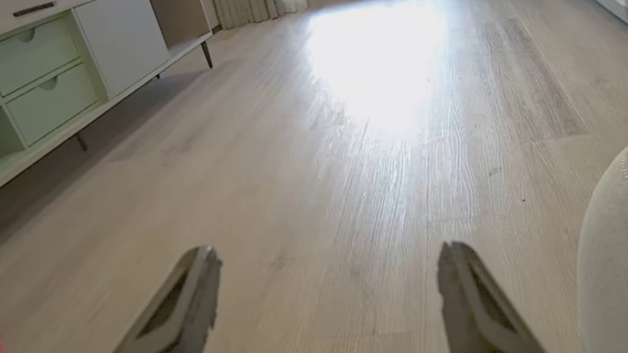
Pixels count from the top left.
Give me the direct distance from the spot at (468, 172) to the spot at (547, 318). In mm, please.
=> Just about 449 mm.
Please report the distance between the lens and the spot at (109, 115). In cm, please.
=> Somewhere near 229.4 cm.
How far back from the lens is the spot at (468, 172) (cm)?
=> Looks like 115.2 cm.
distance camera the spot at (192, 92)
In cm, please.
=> The depth is 230.9 cm.
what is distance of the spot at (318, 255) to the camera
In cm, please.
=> 102.6 cm.
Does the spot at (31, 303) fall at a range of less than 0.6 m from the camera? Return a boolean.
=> false
